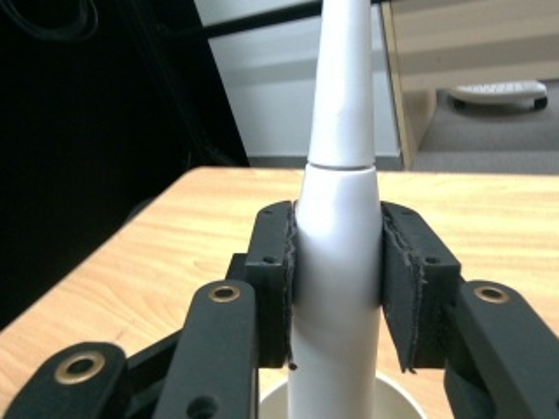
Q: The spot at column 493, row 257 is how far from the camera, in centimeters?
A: Its depth is about 29.2 cm.
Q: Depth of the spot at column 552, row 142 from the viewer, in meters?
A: Maybe 1.323 m.
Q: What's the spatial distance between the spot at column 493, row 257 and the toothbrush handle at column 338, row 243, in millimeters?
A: 259 mm
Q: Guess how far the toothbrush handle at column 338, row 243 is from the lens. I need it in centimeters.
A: The camera is 8.7 cm from the toothbrush handle at column 338, row 243.
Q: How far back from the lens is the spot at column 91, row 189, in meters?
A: Maybe 1.313 m.
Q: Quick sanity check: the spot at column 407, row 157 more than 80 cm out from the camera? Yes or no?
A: Yes.
